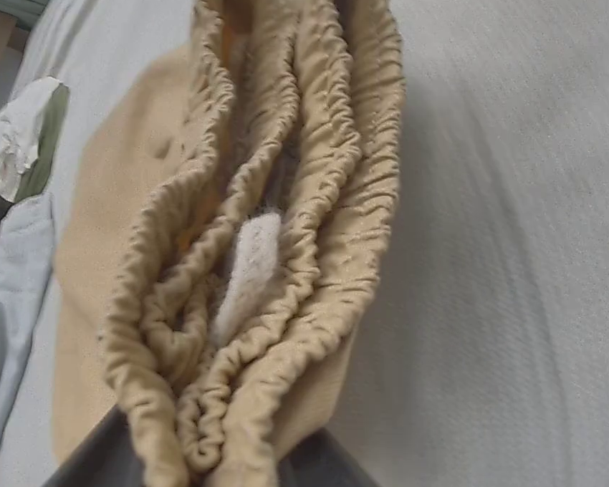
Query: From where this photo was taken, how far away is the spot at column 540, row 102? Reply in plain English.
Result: In this image, the depth of the spot at column 540, row 102 is roughly 9.7 cm.
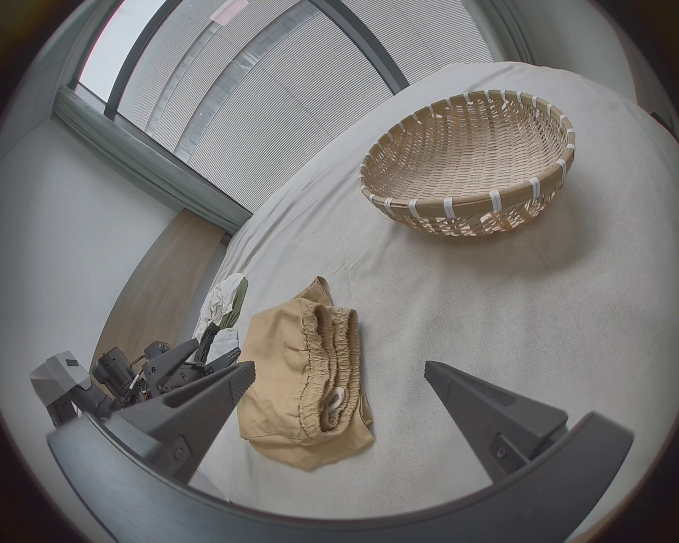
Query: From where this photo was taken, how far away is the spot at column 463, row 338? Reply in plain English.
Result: In this image, the depth of the spot at column 463, row 338 is roughly 13.7 cm.
